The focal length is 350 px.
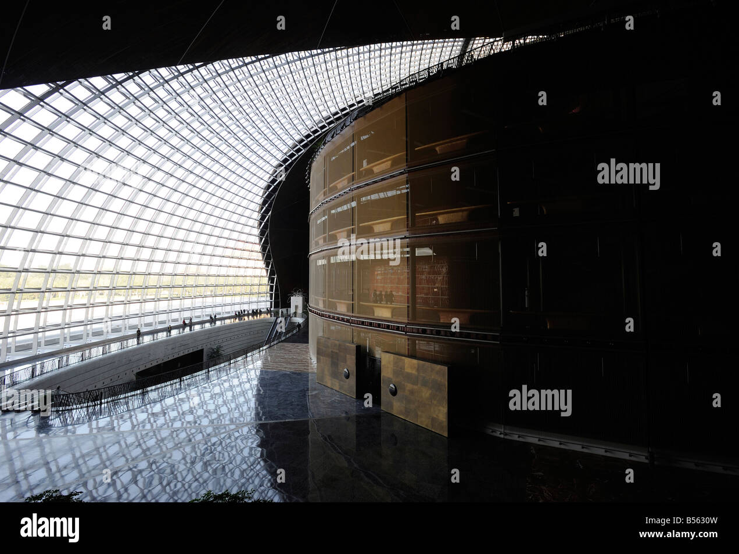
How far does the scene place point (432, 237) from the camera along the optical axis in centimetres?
1206

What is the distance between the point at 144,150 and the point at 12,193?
383 inches

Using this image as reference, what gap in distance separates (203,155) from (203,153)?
2.64ft

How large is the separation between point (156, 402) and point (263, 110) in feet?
104

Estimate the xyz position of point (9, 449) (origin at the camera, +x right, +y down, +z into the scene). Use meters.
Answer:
(-10.04, 4.83, 9.80)

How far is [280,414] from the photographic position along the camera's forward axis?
12.4m

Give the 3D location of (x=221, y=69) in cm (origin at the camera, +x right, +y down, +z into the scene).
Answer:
(-1138, -1595, 2711)

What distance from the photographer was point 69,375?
2313 centimetres

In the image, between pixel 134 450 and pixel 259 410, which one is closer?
pixel 134 450

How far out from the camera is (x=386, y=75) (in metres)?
45.0

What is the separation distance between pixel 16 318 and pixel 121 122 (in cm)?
1576

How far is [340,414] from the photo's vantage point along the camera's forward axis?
41.0 feet

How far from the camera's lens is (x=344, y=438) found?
34.2ft

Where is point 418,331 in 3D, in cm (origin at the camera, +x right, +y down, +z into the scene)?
(171, 192, 1234)

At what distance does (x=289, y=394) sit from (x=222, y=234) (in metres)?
39.9

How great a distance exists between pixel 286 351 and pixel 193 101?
22.0 m

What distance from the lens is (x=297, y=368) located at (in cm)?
1935

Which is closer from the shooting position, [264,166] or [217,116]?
[217,116]

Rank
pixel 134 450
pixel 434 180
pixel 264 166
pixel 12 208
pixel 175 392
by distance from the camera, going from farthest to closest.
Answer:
pixel 264 166 > pixel 12 208 > pixel 175 392 > pixel 434 180 > pixel 134 450

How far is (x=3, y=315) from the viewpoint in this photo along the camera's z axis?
2379 centimetres

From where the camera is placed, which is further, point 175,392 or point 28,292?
point 28,292

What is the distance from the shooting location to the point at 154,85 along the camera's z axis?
24577 millimetres

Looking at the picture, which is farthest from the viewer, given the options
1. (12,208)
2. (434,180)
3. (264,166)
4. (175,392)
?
(264,166)
